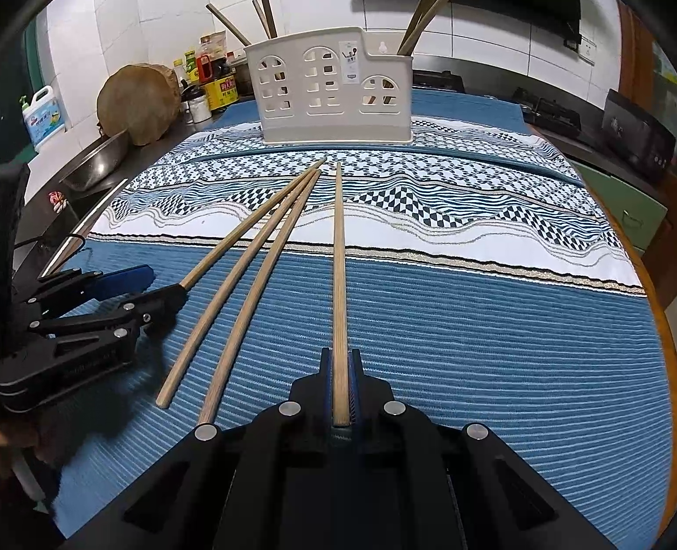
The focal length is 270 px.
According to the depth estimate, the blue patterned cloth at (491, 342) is 12.6 centimetres from the camera.
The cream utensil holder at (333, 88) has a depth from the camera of 24.5 centimetres.
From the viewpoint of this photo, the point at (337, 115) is 27.0 centimetres away.
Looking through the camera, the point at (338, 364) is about 12.4 centimetres away.
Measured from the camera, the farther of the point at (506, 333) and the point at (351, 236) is the point at (351, 236).
